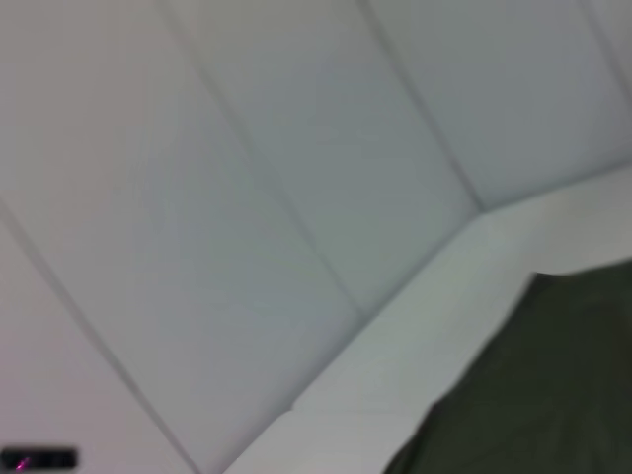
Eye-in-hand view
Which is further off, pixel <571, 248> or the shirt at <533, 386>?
pixel <571, 248>
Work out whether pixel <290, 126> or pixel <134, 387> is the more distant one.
pixel <290, 126>
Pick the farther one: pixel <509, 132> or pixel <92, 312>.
pixel <509, 132>
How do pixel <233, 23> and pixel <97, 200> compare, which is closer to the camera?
pixel <97, 200>
